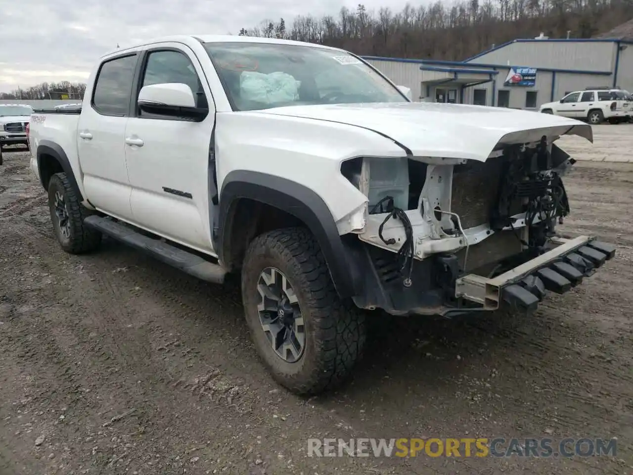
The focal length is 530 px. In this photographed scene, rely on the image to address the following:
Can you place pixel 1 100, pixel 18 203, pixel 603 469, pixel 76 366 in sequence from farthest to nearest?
pixel 1 100
pixel 18 203
pixel 76 366
pixel 603 469

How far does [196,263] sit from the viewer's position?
372 cm

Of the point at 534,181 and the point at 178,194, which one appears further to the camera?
the point at 178,194

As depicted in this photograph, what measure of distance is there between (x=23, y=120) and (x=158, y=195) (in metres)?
19.7

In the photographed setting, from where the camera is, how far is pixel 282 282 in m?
3.05

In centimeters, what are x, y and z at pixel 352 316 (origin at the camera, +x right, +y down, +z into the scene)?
(20, 43, 286)

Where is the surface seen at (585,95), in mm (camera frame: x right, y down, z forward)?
(14568, -7706, 28781)

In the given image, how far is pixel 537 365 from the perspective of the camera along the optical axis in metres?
3.34

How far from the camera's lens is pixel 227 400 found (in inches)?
122

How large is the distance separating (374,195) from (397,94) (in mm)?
1978

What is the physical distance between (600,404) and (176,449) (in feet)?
7.50

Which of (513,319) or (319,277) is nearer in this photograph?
(319,277)

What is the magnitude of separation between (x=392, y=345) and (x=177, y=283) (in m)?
2.30

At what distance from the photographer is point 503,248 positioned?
3.08m

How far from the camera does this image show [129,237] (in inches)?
179

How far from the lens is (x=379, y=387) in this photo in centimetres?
317

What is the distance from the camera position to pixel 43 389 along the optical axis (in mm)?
3248

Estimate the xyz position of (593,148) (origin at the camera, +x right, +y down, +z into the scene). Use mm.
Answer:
(7292, -2348, 13969)

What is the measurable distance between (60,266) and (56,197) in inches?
33.9

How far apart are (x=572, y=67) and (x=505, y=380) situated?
49611 mm

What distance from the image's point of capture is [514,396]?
3037 mm

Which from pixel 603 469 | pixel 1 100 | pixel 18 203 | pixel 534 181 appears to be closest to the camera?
pixel 603 469

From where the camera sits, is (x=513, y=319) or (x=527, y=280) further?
(x=513, y=319)
